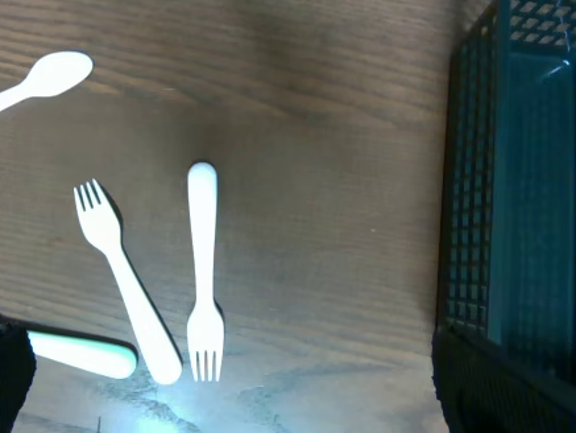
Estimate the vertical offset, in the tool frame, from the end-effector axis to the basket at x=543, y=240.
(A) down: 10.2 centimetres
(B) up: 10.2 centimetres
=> (A) down: 10.2 centimetres
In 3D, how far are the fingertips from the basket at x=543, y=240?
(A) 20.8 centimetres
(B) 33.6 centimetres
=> (B) 33.6 centimetres
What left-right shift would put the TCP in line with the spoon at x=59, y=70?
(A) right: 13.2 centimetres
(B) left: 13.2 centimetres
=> (B) left: 13.2 centimetres
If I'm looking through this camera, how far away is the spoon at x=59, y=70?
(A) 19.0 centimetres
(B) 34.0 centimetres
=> (B) 34.0 centimetres
